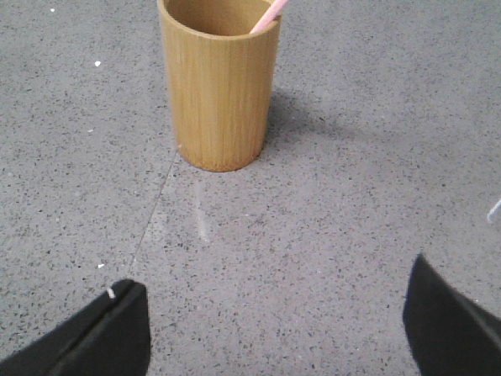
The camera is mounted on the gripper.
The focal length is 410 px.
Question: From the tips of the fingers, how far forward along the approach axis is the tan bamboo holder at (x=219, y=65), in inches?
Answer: About 7.1 inches.

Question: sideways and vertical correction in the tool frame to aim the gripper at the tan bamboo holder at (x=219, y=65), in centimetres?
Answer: Left by 3.4 centimetres, then up by 5.4 centimetres.

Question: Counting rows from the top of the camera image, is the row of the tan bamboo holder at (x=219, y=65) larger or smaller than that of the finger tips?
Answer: Smaller.

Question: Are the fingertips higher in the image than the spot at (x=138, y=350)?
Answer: Yes.

